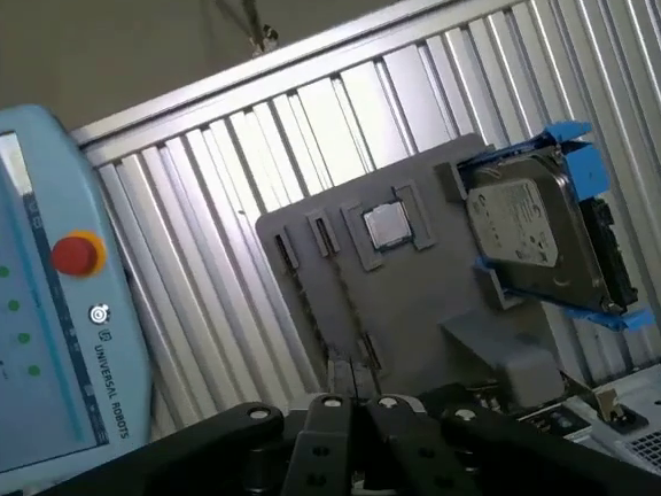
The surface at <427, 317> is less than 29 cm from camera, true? no
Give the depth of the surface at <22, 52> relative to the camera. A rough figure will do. approximately 113 cm
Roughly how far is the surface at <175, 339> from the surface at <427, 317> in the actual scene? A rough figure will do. approximately 22 cm
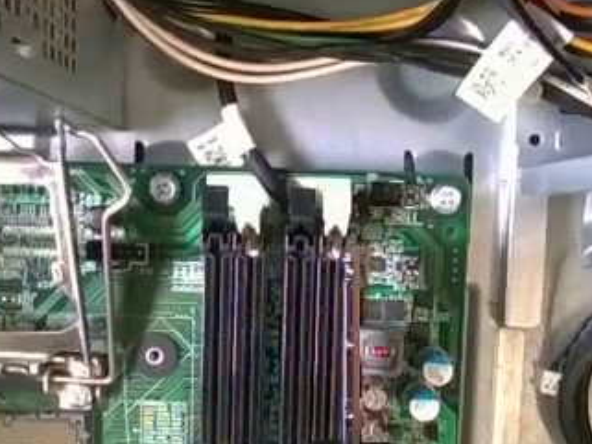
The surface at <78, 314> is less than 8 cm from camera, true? no
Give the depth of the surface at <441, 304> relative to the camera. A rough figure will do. approximately 19 cm
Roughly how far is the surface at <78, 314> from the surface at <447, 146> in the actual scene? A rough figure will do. approximately 10 cm
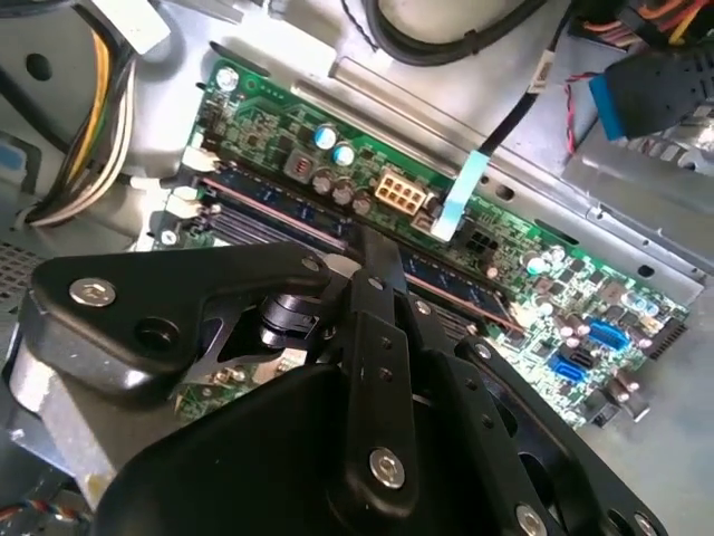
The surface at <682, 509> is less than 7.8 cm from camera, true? no
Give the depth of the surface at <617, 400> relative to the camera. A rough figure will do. approximately 22 cm
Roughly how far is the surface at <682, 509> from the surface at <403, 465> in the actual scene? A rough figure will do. approximately 19 cm
